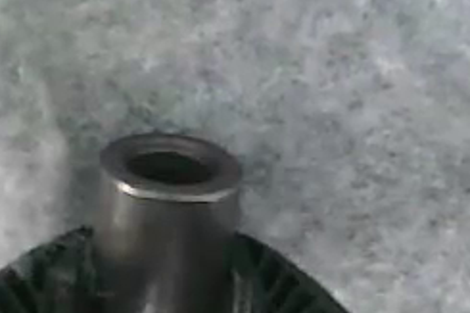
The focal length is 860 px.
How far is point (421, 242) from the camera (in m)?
0.126
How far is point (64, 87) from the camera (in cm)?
12.2
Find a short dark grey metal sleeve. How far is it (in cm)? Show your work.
Pixel: (173, 306)
Edge pixels: (96, 271), (226, 285)
Apparent size = √((226 - 96)² + (285 - 271)²) = 131 px
Real size ≈ 1.7 cm
Distance = focal length × real size / apparent size = 860 × 1.7 / 131 = 11.2 cm
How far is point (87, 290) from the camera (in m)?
0.115
